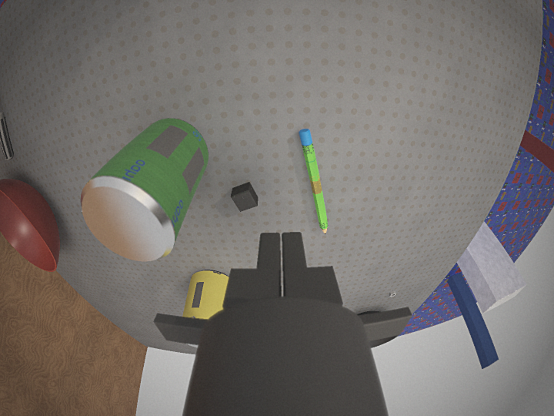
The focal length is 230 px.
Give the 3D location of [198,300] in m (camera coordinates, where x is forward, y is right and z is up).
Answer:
(0.283, -0.110, -0.128)

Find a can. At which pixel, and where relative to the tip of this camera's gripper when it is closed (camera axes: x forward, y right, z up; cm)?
[146, 190], offset (-3.6, -7.4, 3.3)

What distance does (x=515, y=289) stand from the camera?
94.8 cm

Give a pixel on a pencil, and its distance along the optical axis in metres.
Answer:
(314, 177), 0.219 metres

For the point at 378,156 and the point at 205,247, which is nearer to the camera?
the point at 378,156

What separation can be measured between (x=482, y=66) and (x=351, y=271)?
347mm

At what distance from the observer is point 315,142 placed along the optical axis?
0.674 ft

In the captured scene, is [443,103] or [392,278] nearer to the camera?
[443,103]

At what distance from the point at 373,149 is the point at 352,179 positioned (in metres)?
0.040

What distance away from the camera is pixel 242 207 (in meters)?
0.231

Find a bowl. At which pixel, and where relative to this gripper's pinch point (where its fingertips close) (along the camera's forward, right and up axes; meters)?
(36, 217), offset (0.036, -0.333, 0.011)

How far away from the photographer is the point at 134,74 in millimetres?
151

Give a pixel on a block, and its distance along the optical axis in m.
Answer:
(245, 196), 0.222 m

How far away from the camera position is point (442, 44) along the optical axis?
0.132 metres

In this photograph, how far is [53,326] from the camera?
1.011ft

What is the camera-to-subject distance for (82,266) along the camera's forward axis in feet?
1.118

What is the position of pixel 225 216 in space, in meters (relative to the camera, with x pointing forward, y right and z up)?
(0.260, -0.060, -0.010)

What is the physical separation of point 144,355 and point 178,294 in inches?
25.39

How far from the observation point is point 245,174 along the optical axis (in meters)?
0.226

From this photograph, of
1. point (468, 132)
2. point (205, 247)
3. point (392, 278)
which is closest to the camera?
point (468, 132)

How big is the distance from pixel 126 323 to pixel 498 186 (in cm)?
98.4
